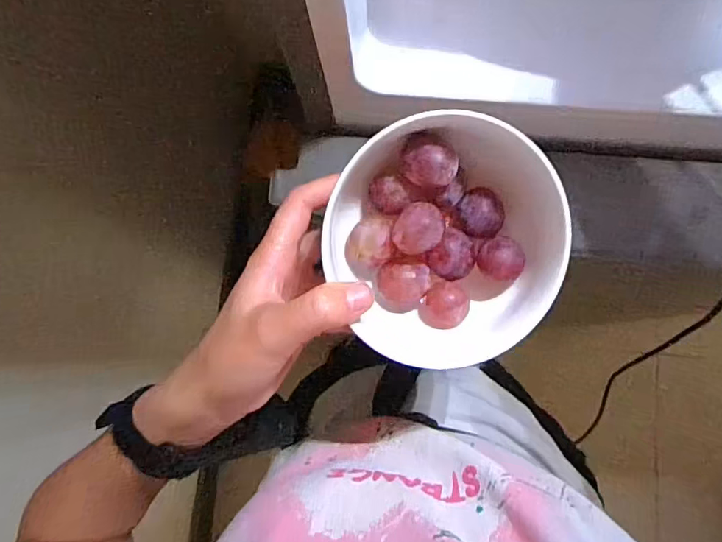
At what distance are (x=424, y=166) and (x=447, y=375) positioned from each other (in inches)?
9.58

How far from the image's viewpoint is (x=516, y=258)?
0.853 feet

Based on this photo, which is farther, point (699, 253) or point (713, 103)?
point (699, 253)

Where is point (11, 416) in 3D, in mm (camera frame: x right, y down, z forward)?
(-403, 168, 583)

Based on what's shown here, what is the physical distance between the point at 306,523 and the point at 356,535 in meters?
0.027

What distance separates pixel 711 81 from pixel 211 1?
1.819 feet

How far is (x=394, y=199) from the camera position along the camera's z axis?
0.259m

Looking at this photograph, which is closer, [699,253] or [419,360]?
[419,360]

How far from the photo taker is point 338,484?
0.282 metres

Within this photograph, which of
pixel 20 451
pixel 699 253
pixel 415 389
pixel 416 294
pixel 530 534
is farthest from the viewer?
pixel 20 451

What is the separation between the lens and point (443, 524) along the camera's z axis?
250 millimetres

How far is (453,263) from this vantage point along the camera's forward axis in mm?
266

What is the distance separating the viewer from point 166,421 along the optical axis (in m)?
0.267

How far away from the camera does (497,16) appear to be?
0.362 meters

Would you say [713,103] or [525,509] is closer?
[525,509]

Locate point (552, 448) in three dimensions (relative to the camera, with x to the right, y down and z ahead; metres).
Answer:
(0.164, 0.152, 0.426)

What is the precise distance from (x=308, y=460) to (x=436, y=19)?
0.319 m

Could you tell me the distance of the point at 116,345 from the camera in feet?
2.350

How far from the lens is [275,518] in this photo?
0.869 ft

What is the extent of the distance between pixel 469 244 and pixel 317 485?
0.525 ft

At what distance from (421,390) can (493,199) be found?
0.714 feet

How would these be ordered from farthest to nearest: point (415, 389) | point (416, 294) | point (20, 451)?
point (20, 451) → point (415, 389) → point (416, 294)

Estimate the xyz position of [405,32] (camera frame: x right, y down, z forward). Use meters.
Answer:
(0.032, -0.169, 0.354)
